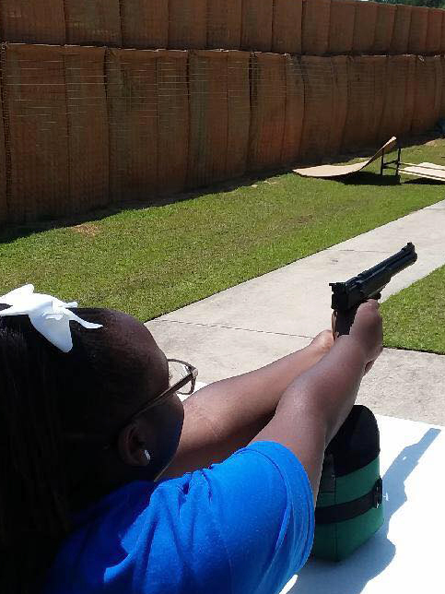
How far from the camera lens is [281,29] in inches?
537

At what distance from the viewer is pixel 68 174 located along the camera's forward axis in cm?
979

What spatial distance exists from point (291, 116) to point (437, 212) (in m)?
4.32

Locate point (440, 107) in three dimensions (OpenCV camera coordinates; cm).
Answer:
(527, -456, 1933)

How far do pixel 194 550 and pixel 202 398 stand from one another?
85 cm

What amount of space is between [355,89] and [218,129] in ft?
15.4

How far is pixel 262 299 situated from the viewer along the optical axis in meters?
6.43

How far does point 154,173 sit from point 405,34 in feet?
30.1

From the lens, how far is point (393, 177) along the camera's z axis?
13289mm

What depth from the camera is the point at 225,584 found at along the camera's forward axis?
1.02 metres

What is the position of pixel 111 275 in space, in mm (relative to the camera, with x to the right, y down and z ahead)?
(-995, -193, 7126)

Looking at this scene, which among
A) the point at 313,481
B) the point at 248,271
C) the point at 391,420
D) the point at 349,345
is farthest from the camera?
the point at 248,271

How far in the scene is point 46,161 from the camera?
9489 mm

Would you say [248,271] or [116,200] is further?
[116,200]

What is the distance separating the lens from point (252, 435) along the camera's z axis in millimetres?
1786

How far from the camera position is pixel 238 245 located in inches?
330

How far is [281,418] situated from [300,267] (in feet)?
20.1

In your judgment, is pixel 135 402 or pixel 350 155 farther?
pixel 350 155

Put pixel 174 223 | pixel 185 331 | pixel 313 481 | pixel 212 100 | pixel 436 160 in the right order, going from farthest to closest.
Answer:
pixel 436 160, pixel 212 100, pixel 174 223, pixel 185 331, pixel 313 481

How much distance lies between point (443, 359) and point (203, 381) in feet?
5.05

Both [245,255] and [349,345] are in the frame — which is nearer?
[349,345]

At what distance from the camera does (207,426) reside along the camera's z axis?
1.74m

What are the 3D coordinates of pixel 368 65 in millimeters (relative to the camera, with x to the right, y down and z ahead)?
(2911, -4608, 16042)
